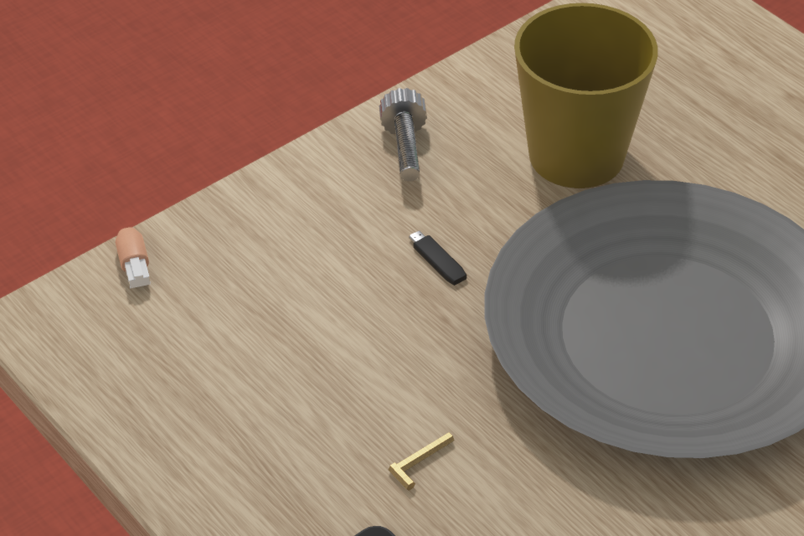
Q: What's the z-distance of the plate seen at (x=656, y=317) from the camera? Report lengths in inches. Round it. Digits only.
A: 40
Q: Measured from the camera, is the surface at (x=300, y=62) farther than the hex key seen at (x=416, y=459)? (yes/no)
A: Yes.
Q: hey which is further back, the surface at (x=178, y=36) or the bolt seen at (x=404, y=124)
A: surface at (x=178, y=36)
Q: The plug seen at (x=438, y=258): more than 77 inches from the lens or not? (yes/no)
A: No.
